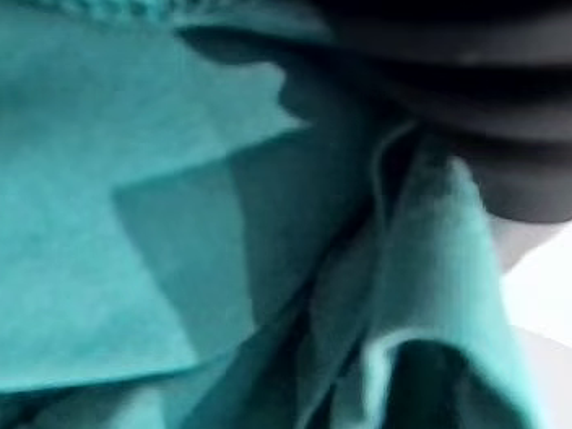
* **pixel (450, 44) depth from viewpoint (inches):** 2.1
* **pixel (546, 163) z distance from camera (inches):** 2.7
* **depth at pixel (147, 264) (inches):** 2.6
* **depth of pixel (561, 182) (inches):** 2.6
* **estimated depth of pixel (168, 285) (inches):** 2.7
